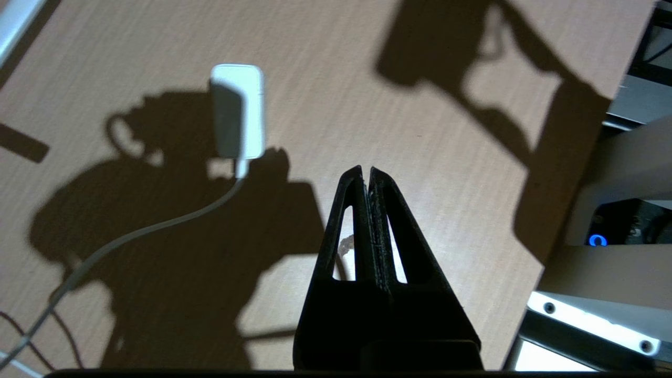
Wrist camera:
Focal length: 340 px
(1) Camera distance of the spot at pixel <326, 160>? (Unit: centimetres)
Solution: 24.7 centimetres
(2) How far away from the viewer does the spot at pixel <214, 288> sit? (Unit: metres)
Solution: 0.240 metres
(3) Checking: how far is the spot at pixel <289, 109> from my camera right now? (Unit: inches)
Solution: 9.7 inches
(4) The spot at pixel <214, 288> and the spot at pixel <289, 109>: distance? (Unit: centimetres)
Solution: 13.7 centimetres
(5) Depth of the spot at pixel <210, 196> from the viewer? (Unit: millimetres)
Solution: 241 millimetres
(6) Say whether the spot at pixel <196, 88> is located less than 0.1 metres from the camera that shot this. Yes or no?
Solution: no
